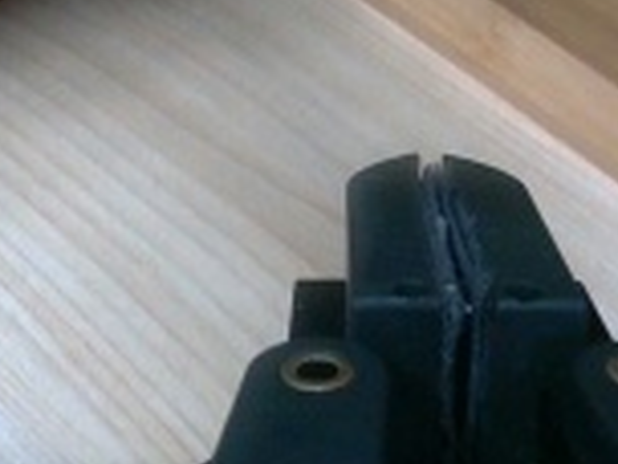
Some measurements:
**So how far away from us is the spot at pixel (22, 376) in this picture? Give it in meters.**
0.221

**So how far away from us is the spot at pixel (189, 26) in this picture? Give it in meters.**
0.263

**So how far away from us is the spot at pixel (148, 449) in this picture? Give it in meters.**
0.215

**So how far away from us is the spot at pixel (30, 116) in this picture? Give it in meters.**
0.250

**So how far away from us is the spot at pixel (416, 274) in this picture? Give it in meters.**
0.085

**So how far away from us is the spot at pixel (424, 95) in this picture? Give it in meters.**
0.254

